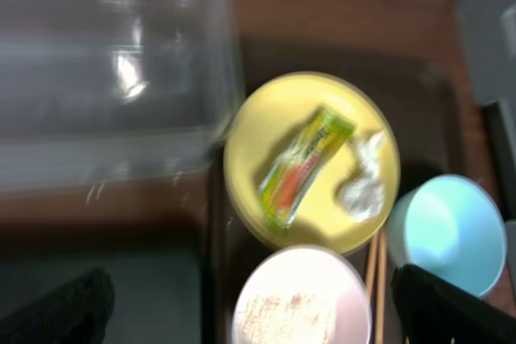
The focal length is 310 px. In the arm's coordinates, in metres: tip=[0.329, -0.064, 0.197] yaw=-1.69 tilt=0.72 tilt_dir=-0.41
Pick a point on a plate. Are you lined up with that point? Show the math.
Plate: pixel (277, 111)
Spot straight below the gripper: (195, 257)
Error right in the image ≈ 0.078 m
Error up in the image ≈ 0.148 m
Image right, in the arm's axes = (cos(yaw), sin(yaw)) = (cos(-1.69), sin(-1.69)) = (-0.119, -0.993)
Image up, in the arm's axes = (-sin(yaw), cos(yaw)) = (0.993, -0.119)
Move = error right × image right + error up × image up = 0.078 × (-0.119, -0.993) + 0.148 × (0.993, -0.119) = (0.138, -0.095) m
New position = tip + move = (0.329, -0.064) + (0.138, -0.095) = (0.467, -0.159) m
Distance to move = √(0.138² + (-0.095)²) = 0.168 m
Lined up (within 0.02 m)? 0.168 ≥ 0.02, so no
